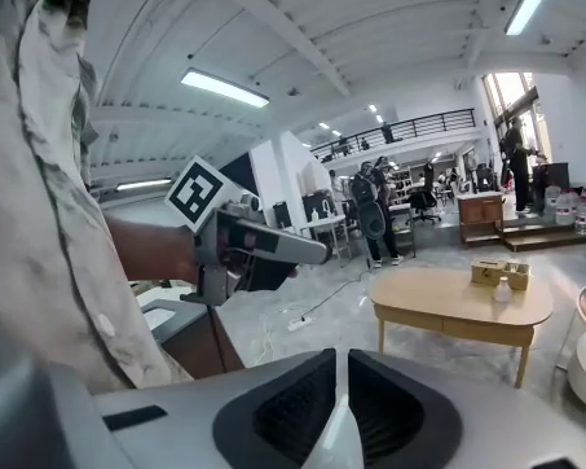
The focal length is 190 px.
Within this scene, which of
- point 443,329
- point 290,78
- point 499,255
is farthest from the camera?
point 290,78

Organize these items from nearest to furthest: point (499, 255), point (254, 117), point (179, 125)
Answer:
point (499, 255) → point (179, 125) → point (254, 117)

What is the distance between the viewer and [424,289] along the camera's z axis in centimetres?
100.5

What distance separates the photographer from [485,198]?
6.568ft

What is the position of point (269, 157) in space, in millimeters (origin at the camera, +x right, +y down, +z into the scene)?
(-654, -2024, 5174)

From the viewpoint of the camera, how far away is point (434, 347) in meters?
1.036

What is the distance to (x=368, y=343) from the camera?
137.9 centimetres

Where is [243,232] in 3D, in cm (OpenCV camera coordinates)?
(-5.1, -0.2, 20.8)

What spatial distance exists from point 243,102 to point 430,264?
4082 millimetres

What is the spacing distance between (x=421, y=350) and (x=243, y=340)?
6.105 feet

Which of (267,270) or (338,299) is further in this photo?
(338,299)

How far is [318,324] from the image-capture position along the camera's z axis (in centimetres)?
193.2

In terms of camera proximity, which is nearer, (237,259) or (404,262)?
(237,259)

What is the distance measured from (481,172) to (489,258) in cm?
543.4

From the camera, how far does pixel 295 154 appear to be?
4999mm

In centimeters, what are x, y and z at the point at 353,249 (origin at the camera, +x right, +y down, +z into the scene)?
(126.2, 30.1, 394.0)

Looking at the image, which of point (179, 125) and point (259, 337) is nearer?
point (259, 337)

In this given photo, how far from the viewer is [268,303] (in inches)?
114.12

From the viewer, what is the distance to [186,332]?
78.9 cm

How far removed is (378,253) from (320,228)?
143.3 cm

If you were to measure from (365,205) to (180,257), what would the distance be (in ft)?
8.882

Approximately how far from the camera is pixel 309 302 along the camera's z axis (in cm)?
249.8

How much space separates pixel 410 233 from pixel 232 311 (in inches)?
126.32
